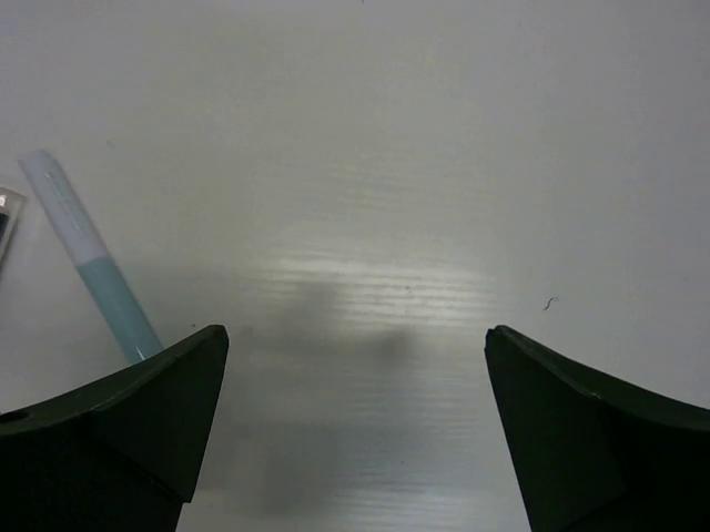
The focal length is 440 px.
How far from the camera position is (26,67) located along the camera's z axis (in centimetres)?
20.0

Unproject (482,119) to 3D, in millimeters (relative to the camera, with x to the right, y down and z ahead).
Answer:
(62, -79, 226)

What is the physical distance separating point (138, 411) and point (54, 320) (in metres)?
0.137

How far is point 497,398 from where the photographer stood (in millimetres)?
140

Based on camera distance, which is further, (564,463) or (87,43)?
(87,43)

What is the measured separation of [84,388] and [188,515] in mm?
131

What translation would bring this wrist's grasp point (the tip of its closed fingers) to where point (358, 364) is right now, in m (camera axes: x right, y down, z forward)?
(0.001, 0.022, 0.058)

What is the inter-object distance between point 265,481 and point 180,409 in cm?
10.6

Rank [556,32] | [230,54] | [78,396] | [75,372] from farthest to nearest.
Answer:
[556,32]
[230,54]
[75,372]
[78,396]

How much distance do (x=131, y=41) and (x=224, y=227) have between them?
0.101m

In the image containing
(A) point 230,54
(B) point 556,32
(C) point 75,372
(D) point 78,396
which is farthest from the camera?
(B) point 556,32

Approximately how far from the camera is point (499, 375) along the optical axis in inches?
5.34

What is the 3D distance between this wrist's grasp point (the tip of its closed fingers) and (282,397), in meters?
0.073

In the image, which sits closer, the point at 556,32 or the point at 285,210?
the point at 285,210

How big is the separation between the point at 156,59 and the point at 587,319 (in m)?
0.250

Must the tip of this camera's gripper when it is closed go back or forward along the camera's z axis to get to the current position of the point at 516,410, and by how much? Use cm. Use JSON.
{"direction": "back", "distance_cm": 2.7}

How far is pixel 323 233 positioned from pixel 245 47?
0.329ft

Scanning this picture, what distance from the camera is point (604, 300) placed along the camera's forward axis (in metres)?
0.225

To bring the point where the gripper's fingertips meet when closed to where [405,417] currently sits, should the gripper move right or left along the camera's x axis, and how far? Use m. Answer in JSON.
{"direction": "right", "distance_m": 0.023}

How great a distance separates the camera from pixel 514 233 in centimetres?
22.2

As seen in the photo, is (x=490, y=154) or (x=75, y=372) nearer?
(x=75, y=372)

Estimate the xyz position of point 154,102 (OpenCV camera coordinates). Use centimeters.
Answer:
(-9.9, -8.0, 20.6)

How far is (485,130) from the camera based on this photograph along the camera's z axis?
0.225 metres

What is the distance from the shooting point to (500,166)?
0.225 meters

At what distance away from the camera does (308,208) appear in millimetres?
210

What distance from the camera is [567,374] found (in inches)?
3.87

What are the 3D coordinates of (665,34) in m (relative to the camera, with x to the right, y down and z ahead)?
(0.171, -0.134, 0.244)
